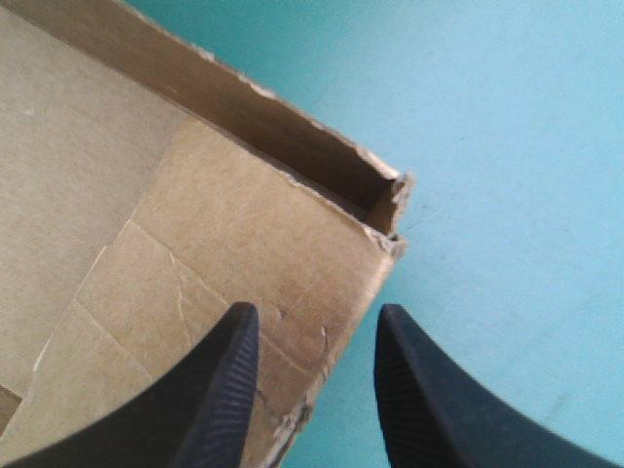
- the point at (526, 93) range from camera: 24.1 centimeters
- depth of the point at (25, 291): 25.6 centimeters
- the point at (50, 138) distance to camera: 25.8 centimeters
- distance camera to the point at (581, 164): 24.0 centimeters
